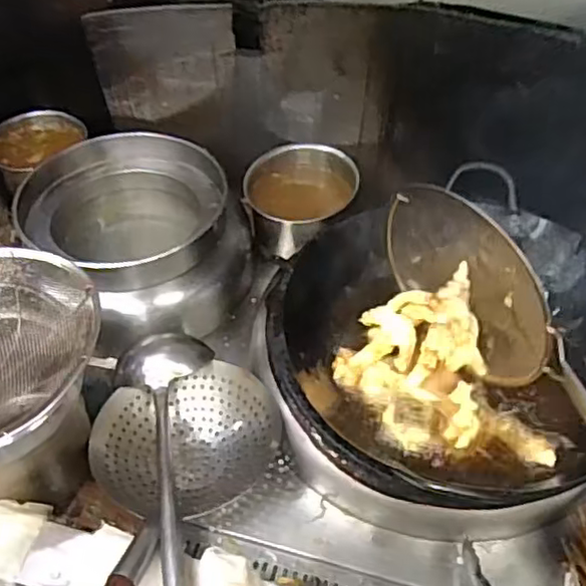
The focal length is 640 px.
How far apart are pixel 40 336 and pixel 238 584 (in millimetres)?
361

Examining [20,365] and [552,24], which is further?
[552,24]

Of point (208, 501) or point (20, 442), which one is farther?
point (208, 501)

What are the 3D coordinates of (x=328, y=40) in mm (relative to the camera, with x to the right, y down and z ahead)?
(47, -355, 994)

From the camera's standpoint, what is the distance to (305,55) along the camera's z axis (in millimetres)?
1009

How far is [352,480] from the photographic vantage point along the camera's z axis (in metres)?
0.755

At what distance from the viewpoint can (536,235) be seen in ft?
3.077

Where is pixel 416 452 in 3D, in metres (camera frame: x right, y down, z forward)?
(0.138, 0.181, 0.719)

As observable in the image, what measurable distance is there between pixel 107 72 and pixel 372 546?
77.5 cm

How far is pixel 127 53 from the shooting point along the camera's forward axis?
3.229 ft

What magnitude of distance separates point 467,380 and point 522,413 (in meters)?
0.073

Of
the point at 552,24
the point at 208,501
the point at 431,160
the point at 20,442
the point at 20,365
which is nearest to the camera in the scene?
the point at 20,442

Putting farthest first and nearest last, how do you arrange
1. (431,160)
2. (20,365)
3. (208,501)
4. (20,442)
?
1. (431,160)
2. (208,501)
3. (20,365)
4. (20,442)

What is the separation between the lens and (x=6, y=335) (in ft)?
2.390

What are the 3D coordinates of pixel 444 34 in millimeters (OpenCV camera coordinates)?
(198, -338, 941)

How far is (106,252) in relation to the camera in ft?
3.372

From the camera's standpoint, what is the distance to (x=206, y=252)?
0.995 metres

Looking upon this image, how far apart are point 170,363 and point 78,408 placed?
0.137 m

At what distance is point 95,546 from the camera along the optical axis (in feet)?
2.234

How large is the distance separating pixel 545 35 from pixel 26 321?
2.401ft

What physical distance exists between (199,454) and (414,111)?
0.594 meters

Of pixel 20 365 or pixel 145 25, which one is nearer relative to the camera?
pixel 20 365

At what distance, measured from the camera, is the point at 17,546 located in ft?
2.178
